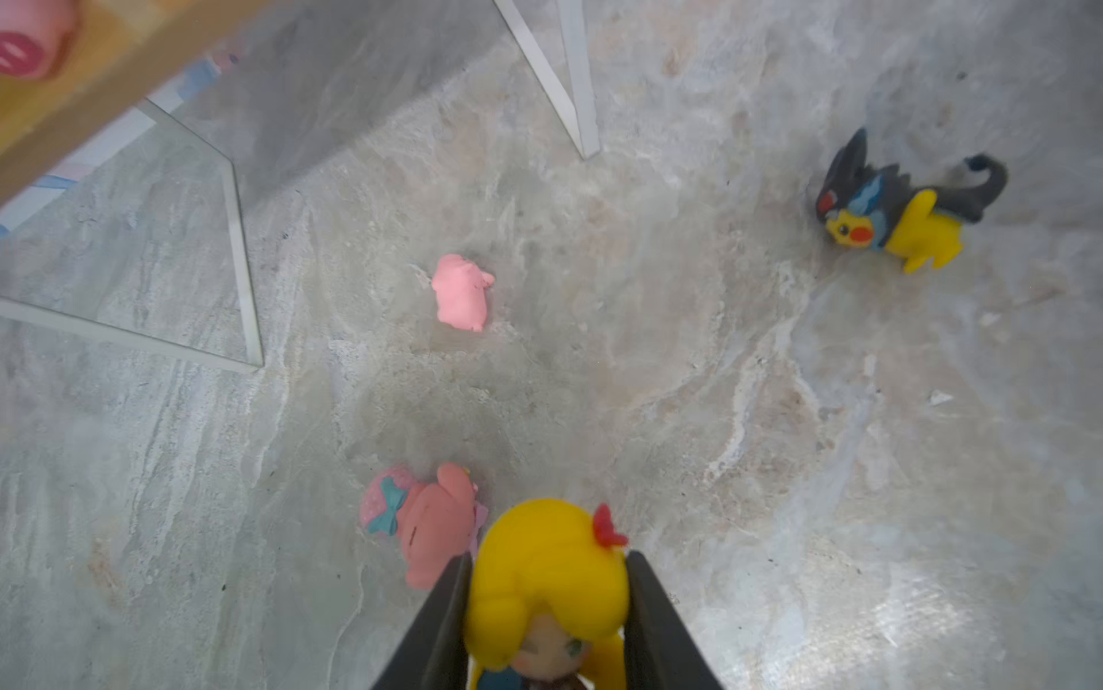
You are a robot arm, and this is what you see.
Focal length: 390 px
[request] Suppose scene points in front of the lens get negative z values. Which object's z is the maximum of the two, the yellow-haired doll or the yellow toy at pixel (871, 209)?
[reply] The yellow-haired doll
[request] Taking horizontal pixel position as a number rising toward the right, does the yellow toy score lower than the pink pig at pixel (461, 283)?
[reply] No
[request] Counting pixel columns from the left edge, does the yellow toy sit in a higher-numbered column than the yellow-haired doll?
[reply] Yes
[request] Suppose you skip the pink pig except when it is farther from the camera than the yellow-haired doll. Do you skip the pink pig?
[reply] No
